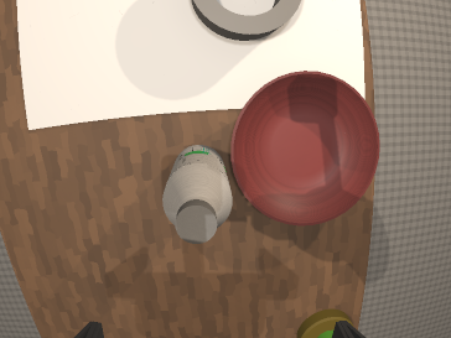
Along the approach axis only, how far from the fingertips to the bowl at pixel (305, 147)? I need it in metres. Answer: Around 0.274 m to go.
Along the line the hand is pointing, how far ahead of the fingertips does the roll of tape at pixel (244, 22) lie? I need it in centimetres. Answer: About 23.1 cm along the axis.
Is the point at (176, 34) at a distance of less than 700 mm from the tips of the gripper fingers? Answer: yes
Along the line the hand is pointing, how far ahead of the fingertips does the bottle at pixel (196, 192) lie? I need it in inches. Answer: Looks like 5.5 in.
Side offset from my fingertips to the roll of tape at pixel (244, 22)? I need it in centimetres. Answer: That's 3.5 cm right.
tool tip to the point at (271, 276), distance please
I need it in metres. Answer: roughly 0.329 m
